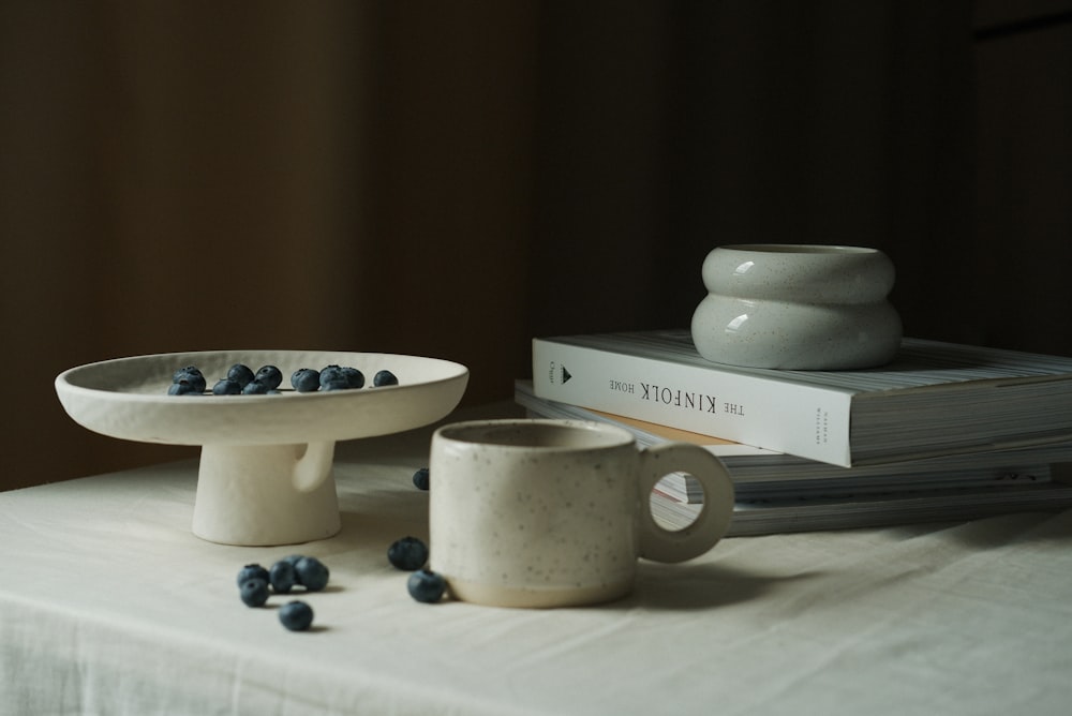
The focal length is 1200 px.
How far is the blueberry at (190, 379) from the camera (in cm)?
78.6
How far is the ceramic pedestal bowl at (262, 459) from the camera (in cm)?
74.9
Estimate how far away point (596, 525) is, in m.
0.61
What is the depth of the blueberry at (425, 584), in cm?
62.4
